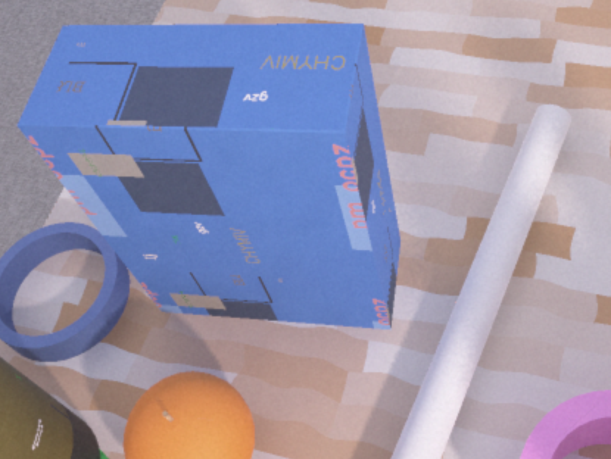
| camera depth of the surface at (595, 311) (inches) | 19.0 |
| sensor-to-box seen at (228, 165) distance (inches) | 14.3 |
| distance from camera to the surface at (256, 224) (inches) | 16.1 |
| the surface at (256, 224) to the box seen at (228, 165) dist (inches) | 2.1 |
